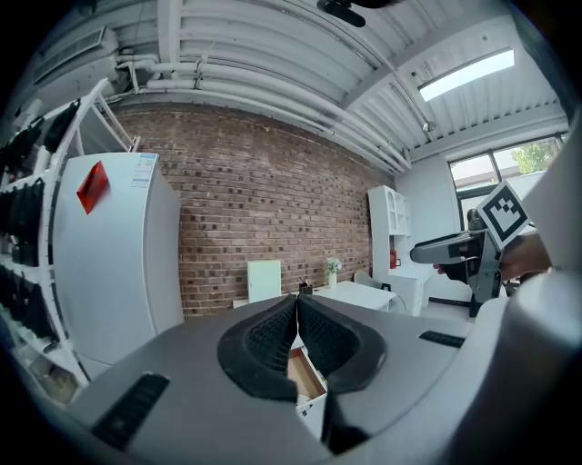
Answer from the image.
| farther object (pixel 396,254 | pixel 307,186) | pixel 396,254 |
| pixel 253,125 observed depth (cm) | 110 |
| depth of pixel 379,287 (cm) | 154 |
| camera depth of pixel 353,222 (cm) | 163 |
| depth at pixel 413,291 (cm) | 118 |
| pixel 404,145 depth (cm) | 191 |
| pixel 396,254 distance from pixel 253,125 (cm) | 267 |
